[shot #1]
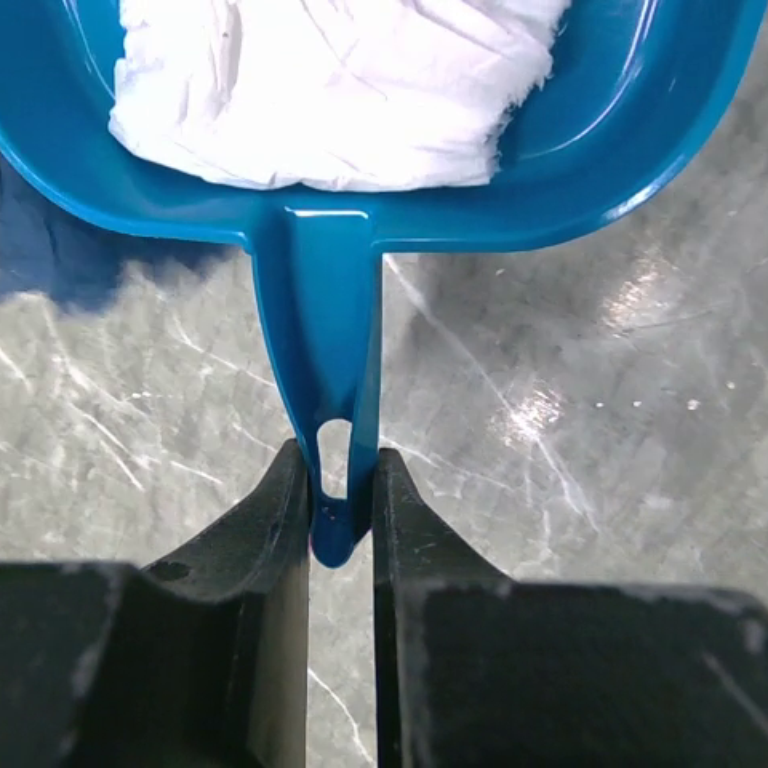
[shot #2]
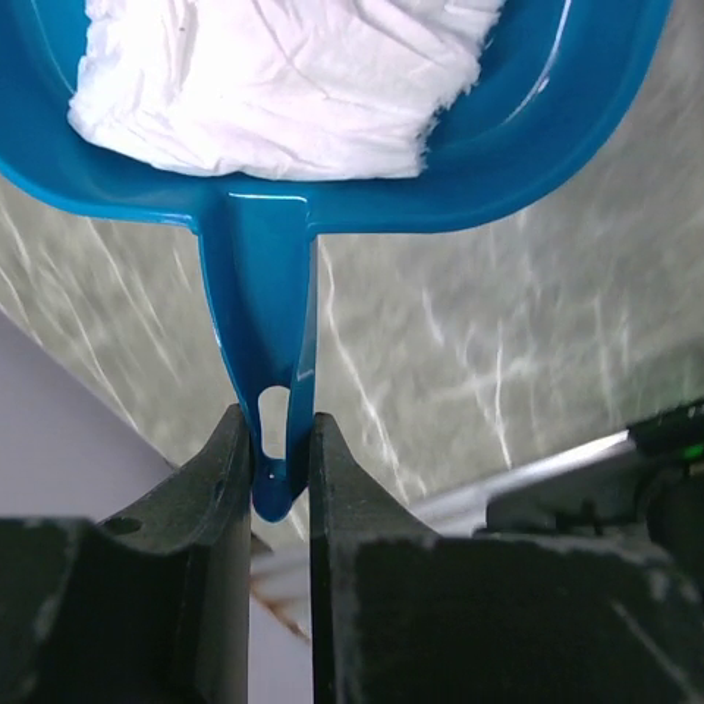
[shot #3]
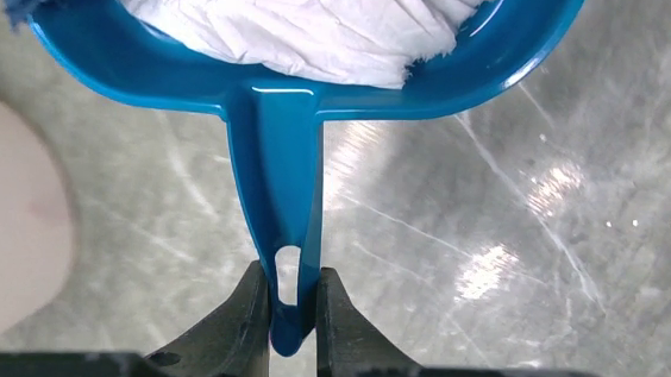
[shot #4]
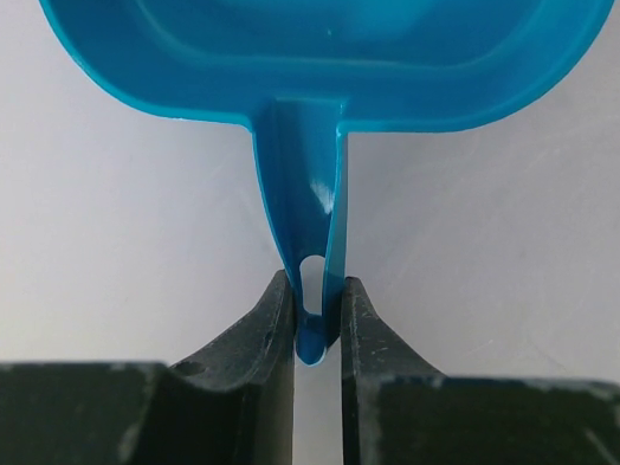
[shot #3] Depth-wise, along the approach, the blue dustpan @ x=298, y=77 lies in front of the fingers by 1.1 cm.
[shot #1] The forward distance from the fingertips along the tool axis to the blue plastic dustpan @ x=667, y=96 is 1.0 cm.
